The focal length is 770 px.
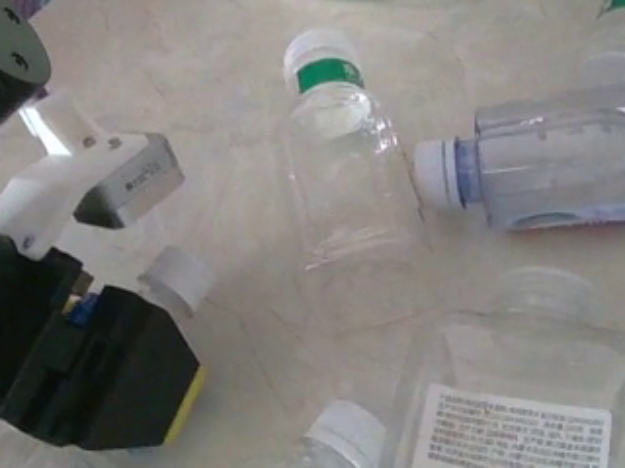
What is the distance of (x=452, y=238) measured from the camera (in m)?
0.369

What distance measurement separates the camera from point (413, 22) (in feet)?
1.511

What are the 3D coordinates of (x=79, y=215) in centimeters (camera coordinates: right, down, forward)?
(-9.6, -0.8, 30.8)

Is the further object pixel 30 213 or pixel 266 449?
pixel 266 449

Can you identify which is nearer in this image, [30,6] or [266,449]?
[266,449]

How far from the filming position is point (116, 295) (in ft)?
0.942

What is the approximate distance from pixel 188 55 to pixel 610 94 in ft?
0.942

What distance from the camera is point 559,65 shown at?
408 millimetres

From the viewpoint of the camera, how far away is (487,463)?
0.258m

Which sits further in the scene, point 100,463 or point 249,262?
point 249,262

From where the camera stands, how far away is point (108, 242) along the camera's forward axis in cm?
43.7

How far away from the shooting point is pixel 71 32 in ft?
1.887

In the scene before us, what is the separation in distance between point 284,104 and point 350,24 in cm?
7.1

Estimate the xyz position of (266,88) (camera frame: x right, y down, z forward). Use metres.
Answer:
(-0.029, -0.089, 0.469)

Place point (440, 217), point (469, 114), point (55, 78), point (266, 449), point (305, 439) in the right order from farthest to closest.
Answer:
point (55, 78)
point (469, 114)
point (440, 217)
point (266, 449)
point (305, 439)

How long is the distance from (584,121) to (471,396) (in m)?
0.125

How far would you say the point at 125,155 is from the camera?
0.971ft

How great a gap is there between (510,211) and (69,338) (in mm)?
191

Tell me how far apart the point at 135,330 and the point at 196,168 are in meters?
0.181

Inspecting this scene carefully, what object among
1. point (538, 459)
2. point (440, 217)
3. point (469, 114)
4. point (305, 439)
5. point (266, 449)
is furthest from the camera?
point (469, 114)

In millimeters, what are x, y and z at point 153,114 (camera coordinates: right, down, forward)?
(-103, -78, 489)

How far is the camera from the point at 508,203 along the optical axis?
33.5 cm

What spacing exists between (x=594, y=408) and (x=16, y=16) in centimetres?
22.6
